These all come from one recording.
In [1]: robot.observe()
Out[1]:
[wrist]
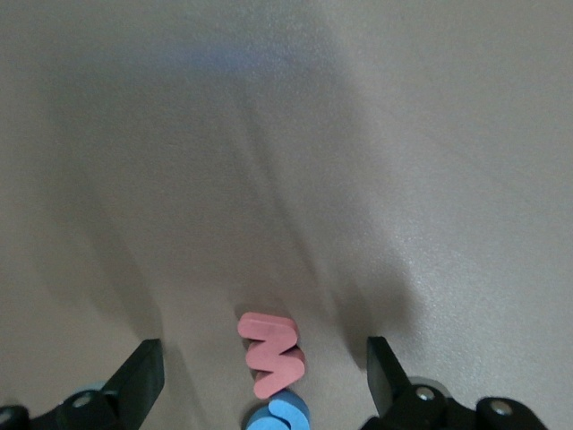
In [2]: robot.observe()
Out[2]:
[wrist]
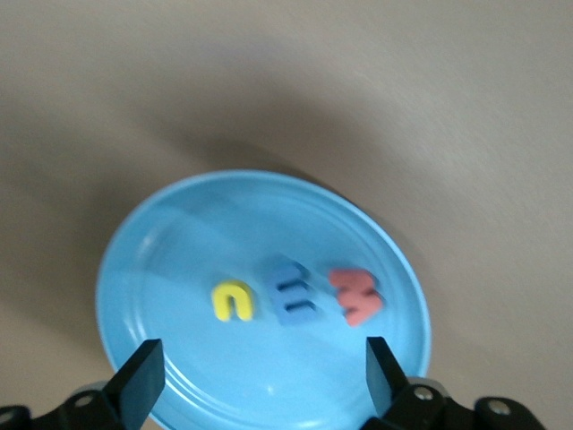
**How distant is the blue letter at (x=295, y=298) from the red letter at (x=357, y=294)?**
~3.7 cm.

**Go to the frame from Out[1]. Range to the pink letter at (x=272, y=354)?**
~14.3 cm.

